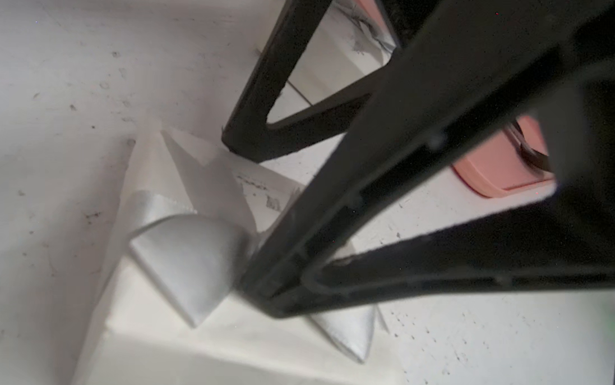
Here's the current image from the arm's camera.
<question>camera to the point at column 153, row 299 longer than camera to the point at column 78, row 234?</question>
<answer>no</answer>
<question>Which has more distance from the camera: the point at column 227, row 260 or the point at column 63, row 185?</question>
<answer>point at column 63, row 185</answer>
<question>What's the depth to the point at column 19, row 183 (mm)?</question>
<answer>107</answer>
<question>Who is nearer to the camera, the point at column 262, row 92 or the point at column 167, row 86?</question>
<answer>point at column 262, row 92</answer>
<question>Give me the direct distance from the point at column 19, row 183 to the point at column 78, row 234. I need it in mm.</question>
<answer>24</answer>
